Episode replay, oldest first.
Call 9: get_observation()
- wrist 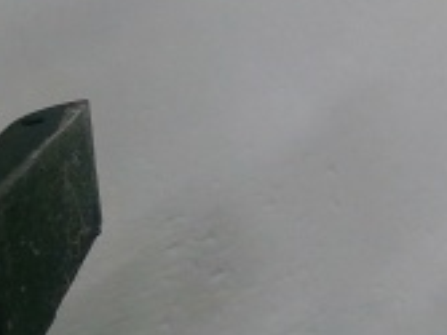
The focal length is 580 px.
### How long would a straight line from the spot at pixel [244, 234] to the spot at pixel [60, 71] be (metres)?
Taking depth into account, the spot at pixel [244, 234] and the spot at pixel [60, 71] are 0.067 m apart.

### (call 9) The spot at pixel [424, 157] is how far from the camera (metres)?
The distance between the camera and the spot at pixel [424, 157] comes out to 0.155 m.

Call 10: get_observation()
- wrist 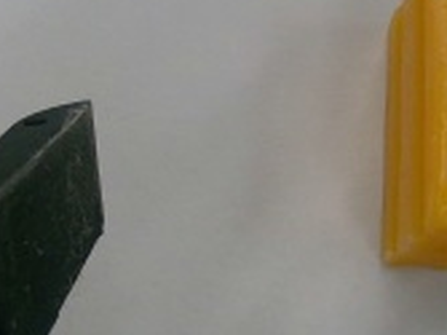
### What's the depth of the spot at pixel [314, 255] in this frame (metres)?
The z-distance from the camera to the spot at pixel [314, 255] is 0.216 m.

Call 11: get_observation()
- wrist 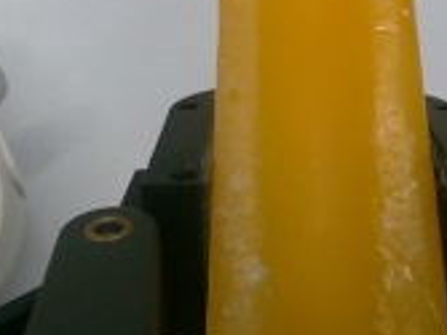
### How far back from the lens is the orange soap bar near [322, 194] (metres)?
The estimated depth of the orange soap bar near [322, 194] from the camera is 0.079 m.

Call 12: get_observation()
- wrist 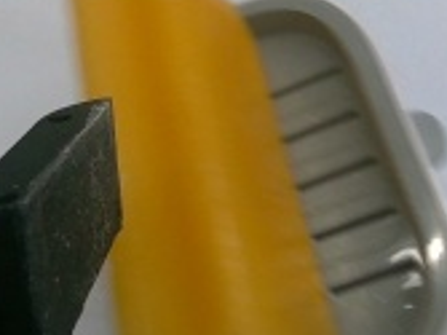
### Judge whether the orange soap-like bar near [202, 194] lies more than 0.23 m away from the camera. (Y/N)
N

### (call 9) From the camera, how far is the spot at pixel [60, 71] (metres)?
In camera coordinates, the spot at pixel [60, 71] has a depth of 0.159 m.

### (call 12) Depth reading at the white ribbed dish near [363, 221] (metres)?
Relative to the camera, the white ribbed dish near [363, 221] sits at a depth of 0.175 m.

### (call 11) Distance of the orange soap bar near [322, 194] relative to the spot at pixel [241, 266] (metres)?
The actual distance between the spot at pixel [241, 266] and the orange soap bar near [322, 194] is close to 0.015 m.

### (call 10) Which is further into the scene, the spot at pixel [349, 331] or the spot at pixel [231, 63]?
Between the spot at pixel [231, 63] and the spot at pixel [349, 331], the one that lies farther from the camera is the spot at pixel [231, 63].

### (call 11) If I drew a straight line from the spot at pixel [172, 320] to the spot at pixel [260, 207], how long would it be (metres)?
The distance from the spot at pixel [172, 320] to the spot at pixel [260, 207] is 0.022 m.

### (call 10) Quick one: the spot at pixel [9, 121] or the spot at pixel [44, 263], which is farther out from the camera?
For the spot at pixel [44, 263] versus the spot at pixel [9, 121], the deeper object is the spot at pixel [9, 121].

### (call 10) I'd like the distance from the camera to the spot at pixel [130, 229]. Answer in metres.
In camera coordinates, the spot at pixel [130, 229] has a depth of 0.223 m.

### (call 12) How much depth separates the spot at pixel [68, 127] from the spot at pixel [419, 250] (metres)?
The front-to-back separation from the spot at pixel [68, 127] back to the spot at pixel [419, 250] is 0.073 m.

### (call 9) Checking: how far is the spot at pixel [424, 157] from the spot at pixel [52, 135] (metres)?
In the real scene, the spot at pixel [424, 157] and the spot at pixel [52, 135] are separated by 0.103 m, point to point.

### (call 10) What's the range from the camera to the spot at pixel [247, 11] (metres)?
From the lens, the spot at pixel [247, 11] is about 0.251 m away.

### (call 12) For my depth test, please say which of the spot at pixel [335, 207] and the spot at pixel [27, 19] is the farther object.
Out of the spot at pixel [335, 207] and the spot at pixel [27, 19], the one further from the camera is the spot at pixel [27, 19].

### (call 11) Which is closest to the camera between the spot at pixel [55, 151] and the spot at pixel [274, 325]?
Between the spot at pixel [274, 325] and the spot at pixel [55, 151], the nearer to the camera turns out to be the spot at pixel [274, 325].

